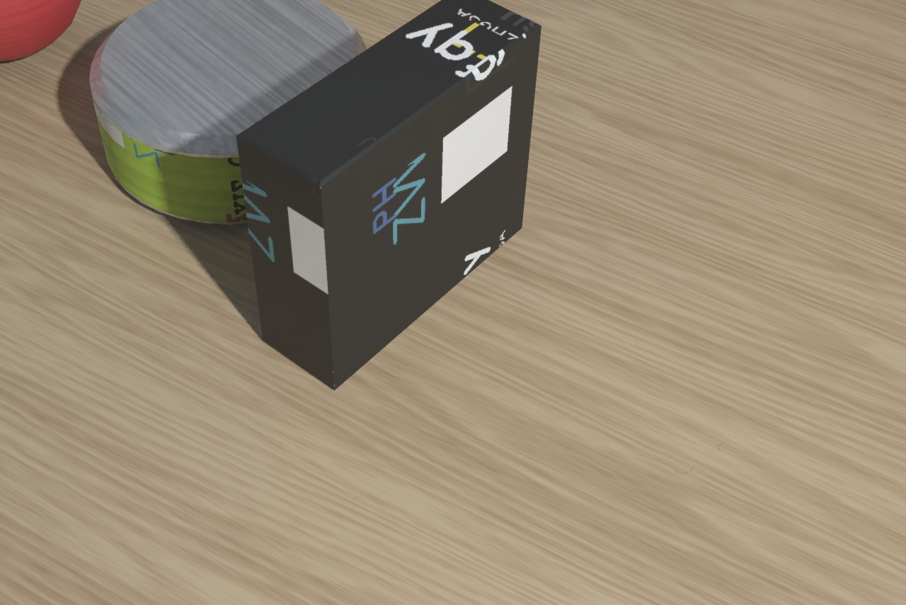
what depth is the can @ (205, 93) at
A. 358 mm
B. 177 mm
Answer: A.
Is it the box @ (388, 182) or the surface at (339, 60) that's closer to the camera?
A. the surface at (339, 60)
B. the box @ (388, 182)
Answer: B.
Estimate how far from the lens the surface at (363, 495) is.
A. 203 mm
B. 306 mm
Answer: B.
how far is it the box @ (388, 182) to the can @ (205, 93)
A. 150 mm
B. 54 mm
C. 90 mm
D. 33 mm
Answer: C.
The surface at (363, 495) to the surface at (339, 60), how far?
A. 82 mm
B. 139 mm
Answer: B.
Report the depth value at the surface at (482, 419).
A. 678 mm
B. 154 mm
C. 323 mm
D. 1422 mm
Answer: C.
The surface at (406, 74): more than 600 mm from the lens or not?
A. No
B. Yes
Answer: A.
